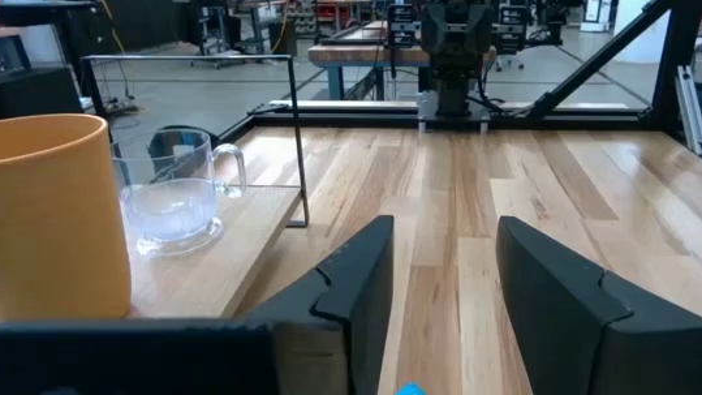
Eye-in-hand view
Operator: How big a vertical shift, in the end effector's frame, aims the gripper at the orange-tan cup, in inches? Tell me briefly.
Robot: Target offset 2.8 in down.
Operator: Could you tell me how far to the left or right the orange-tan cup is from the fingers, in inches? Tell me briefly.
Robot: Just about 7.7 in to the left.
Operator: Quick one: depth of the orange-tan cup, in inches? Tell me briefly.
Robot: 8.6 in or so.
